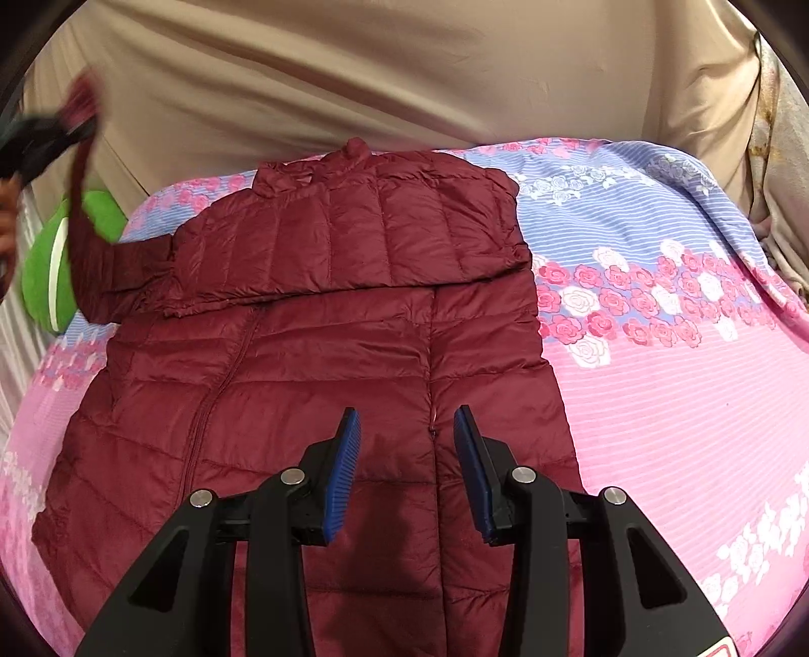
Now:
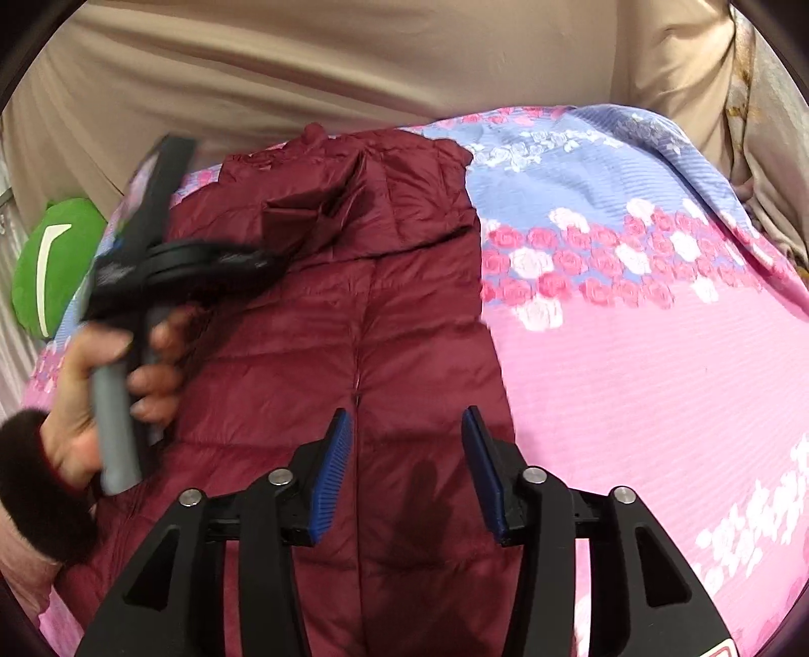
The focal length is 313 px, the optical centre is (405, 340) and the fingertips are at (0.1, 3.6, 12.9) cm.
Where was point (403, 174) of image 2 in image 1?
[459, 204]
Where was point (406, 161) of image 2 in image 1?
[462, 191]
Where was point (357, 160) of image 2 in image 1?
[412, 185]
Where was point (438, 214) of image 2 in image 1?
[494, 248]
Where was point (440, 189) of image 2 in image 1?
[495, 223]
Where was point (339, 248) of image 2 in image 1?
[397, 274]
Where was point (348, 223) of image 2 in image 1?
[405, 249]
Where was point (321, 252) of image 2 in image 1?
[377, 276]
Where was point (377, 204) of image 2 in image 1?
[435, 232]
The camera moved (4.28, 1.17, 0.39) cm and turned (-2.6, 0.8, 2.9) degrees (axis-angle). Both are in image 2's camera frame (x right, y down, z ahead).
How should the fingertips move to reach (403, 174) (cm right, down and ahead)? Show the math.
Match in image 1: (459, 204)
Lens distortion: too large to triangulate
Estimated depth: about 27.3 cm
Right of the camera: about -0.2 cm
Down from the camera: about -16.1 cm
From the fingertips = (right, down, depth) - fingertips = (-0.2, -16.1, 27.3) - (0.1, 3.6, 12.9) = (-0.3, -19.7, 14.4) cm
Between the fingers? no
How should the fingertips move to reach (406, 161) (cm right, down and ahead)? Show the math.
Match in image 1: (462, 191)
Lens distortion: too large to triangulate
Estimated depth: about 27.8 cm
Right of the camera: about 0.0 cm
Down from the camera: about -18.0 cm
From the fingertips = (right, down, depth) - fingertips = (0.0, -18.0, 27.8) - (0.1, 3.6, 12.9) = (-0.1, -21.6, 14.9) cm
Between the fingers? no
